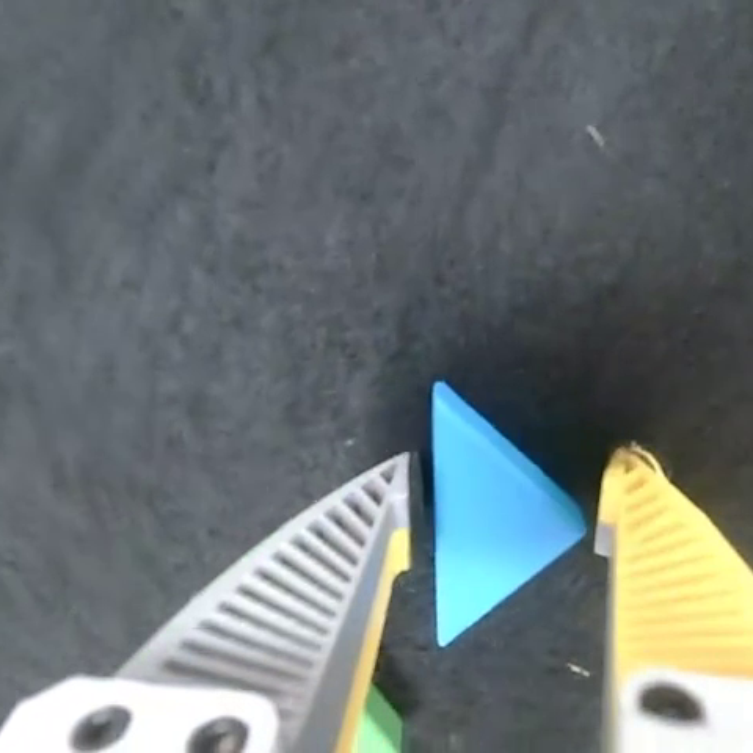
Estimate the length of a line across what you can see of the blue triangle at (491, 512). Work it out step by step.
Physical size ~ 2.2 cm
Edge pixels: (435, 514), (579, 511)
Size in pixels = sqrt((579 - 435)**2 + (514 - 511)**2) = 144 px
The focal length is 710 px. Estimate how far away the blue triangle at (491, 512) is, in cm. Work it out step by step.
Depth = focal length * physical size / size in pixels = 710 * 2.2 / 144 = 10.8 cm
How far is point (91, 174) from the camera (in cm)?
9.3
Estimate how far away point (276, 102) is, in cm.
8.9
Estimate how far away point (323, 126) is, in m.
0.091
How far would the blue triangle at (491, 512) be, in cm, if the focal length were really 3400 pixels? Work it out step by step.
Depth = focal length * physical size / size in pixels = 3400 * 2.2 / 144 = 51.9 cm
